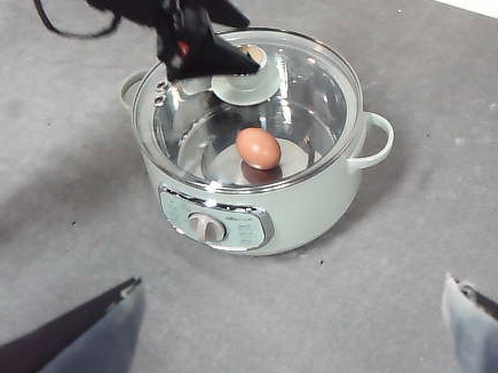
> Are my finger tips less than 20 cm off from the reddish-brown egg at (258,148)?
No.
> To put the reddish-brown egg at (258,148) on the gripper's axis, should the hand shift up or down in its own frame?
Down.
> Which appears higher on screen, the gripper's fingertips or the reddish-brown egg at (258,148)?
The reddish-brown egg at (258,148).
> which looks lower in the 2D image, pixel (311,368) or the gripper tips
Pixel (311,368).
